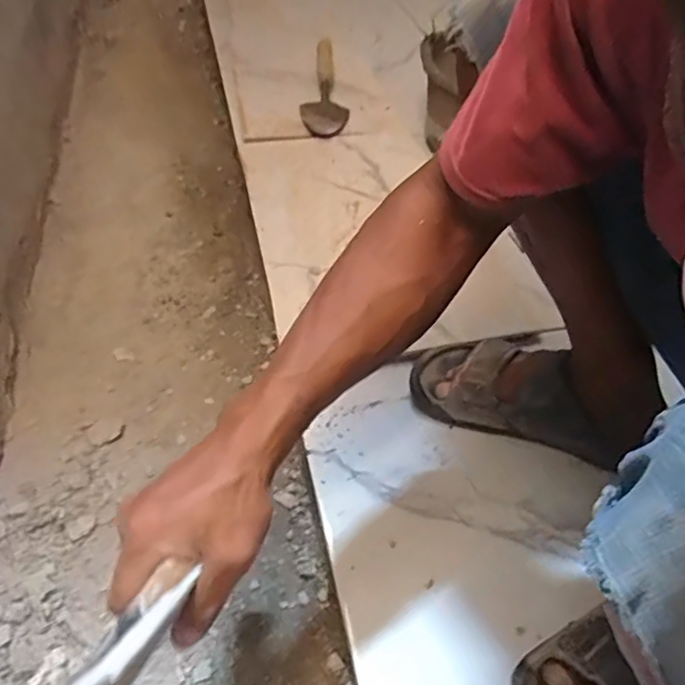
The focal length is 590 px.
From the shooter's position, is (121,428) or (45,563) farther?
(121,428)

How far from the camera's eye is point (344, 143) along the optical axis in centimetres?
102.2

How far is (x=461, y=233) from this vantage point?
16.21 inches

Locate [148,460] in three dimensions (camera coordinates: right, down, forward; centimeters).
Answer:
(-20.2, 12.3, 61.5)

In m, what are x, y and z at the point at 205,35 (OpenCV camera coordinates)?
(-0.331, -0.742, 1.423)

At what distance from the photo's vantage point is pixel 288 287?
0.748 m

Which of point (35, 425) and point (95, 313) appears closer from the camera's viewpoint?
point (35, 425)

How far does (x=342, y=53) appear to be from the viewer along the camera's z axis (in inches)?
54.70

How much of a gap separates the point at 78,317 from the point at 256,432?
50.6cm

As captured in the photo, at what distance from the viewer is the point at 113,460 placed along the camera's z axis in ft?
2.013

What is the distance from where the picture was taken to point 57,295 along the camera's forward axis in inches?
30.28

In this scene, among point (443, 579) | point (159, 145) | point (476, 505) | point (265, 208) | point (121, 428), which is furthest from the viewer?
point (159, 145)

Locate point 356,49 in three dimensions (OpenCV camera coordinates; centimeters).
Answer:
(3.4, -70.5, 142.0)

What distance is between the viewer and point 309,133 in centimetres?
103.9

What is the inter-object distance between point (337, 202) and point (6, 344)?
47.8 centimetres

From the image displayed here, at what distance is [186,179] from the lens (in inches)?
39.34

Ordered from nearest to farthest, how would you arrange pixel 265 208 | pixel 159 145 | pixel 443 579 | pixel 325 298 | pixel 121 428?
pixel 325 298 < pixel 443 579 < pixel 121 428 < pixel 265 208 < pixel 159 145

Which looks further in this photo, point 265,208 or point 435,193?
point 265,208

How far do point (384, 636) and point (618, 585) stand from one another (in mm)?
350

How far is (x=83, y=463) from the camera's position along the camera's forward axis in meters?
0.606

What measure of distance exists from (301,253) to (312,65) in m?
0.698

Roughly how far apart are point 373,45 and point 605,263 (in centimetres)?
115.4

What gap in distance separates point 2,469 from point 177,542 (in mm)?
381
